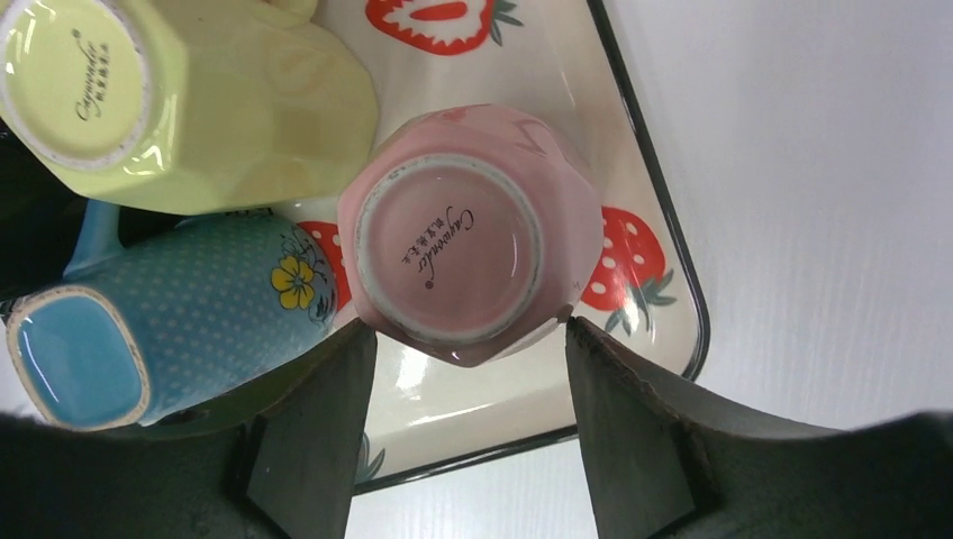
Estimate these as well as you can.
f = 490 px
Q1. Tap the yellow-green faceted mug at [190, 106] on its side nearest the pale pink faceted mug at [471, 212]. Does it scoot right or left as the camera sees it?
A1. left

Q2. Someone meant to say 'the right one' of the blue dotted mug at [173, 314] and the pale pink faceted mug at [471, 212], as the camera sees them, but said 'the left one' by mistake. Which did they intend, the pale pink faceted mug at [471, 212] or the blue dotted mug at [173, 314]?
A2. the pale pink faceted mug

